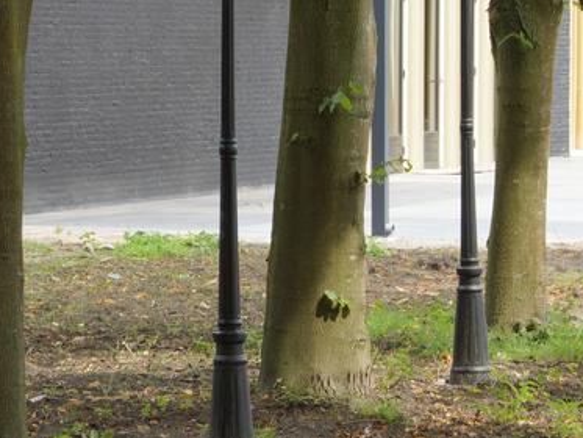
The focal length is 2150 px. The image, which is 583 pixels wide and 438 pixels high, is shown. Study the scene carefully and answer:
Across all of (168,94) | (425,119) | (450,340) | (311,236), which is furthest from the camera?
(425,119)

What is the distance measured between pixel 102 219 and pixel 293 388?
12856 millimetres

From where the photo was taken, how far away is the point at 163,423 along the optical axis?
1037 centimetres

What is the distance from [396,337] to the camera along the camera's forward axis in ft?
44.8

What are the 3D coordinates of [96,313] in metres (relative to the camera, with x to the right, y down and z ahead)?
(-1.34, 0.65, 14.70)

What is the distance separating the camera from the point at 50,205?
78.1 feet

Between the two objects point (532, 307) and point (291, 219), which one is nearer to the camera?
point (291, 219)

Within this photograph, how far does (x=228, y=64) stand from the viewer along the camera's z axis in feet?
28.6

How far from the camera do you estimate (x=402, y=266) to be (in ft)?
60.9

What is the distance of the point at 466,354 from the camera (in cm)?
1180

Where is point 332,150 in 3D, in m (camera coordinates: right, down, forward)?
(0.19, -0.32, 10.30)

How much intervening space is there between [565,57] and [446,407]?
80.6ft

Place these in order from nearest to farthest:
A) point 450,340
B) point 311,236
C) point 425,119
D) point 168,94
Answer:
point 311,236
point 450,340
point 168,94
point 425,119

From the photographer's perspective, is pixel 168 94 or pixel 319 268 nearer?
pixel 319 268

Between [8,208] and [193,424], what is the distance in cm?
315

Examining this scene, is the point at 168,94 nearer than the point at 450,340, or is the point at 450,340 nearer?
the point at 450,340

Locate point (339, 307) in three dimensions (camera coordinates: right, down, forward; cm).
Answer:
(23, 43, 1042)

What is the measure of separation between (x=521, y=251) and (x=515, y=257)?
0.05 meters

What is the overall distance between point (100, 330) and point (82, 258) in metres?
4.73

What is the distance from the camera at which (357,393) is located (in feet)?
35.2

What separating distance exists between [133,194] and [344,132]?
50.1 feet

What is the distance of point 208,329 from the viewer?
549 inches

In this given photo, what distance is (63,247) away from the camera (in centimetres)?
1960
